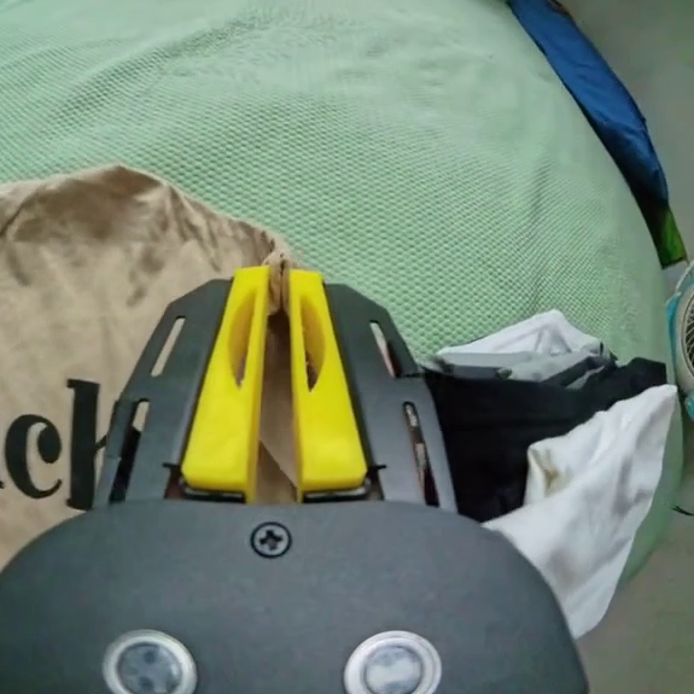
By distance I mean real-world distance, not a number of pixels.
the point at (135, 155) to the point at (22, 86) straight line ... 0.194m.
camera-to-point at (135, 155) distance ... 0.207m.
the point at (472, 302) range from camera ... 0.303m.
the point at (473, 135) vs the point at (452, 523) farther ... The point at (473, 135).
the point at (22, 86) depth from viewpoint ... 0.163m.
the point at (56, 324) range from camera ... 0.178m.
camera depth of the point at (518, 52) ... 0.518m.
